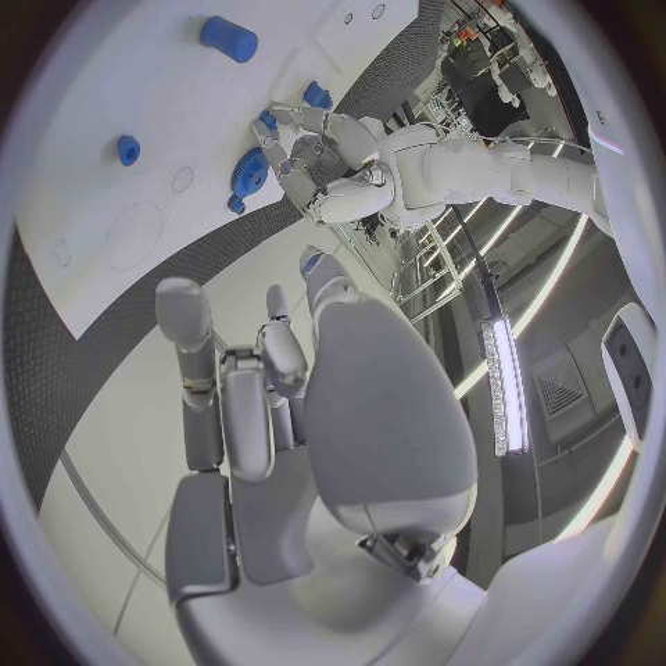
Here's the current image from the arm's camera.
**Question:** please estimate depth for the point at (x=254, y=151)
(in centimetres)
**Answer:** Depth: 17.8 cm.

**Question:** In this picture, how far from the camera is the point at (x=274, y=219) (centimetres)?
**Answer:** I'd estimate 42.8 cm.

**Question:** Which one is more distant from the lens: the point at (x=207, y=211) or the point at (x=279, y=222)?
**Answer:** The point at (x=279, y=222) is further away.

**Question:** depth from camera for the point at (x=218, y=167)
(in centimetres)
**Answer:** 15.5 cm.

